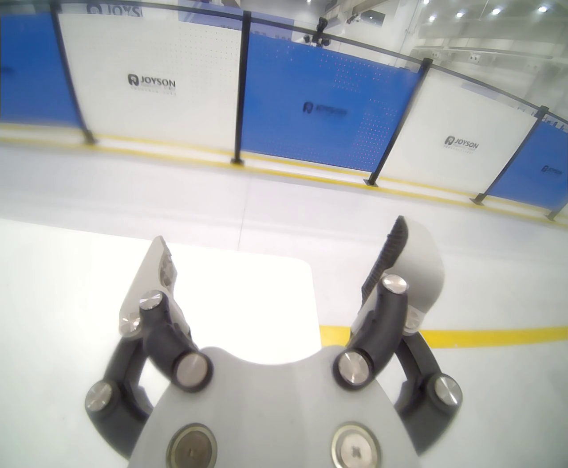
<question>the camera and pixel (333, 232) more than 10 ft apart? Return JSON.</question>
<answer>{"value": false}</answer>
<question>Is pixel (115, 259) set back farther from the camera than pixel (270, 127)? Return JSON.</question>
<answer>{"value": false}</answer>
<question>Find the distance between pixel (425, 122) and pixel (333, 232). (in feet) A rough figure will do. Return JSON.</question>
<answer>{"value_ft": 5}</answer>
<question>Which would the camera see as farther away: pixel (486, 103) or pixel (465, 214)? Return JSON.</question>
<answer>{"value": "pixel (465, 214)"}</answer>
<question>At what distance from the camera does pixel (425, 122) appear (feet)? A rough figure will do. Return JSON.</question>
<answer>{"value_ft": 6}</answer>
<question>What's the distance to pixel (135, 160) from the camera position (feet)? A rough figure will do. Return JSON.</question>
<answer>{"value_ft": 6}</answer>
<question>I need the actual distance from pixel (135, 160) to pixel (465, 214), not the on-screen one. (in feet) A rough figure will do. Return JSON.</question>
<answer>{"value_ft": 11}</answer>
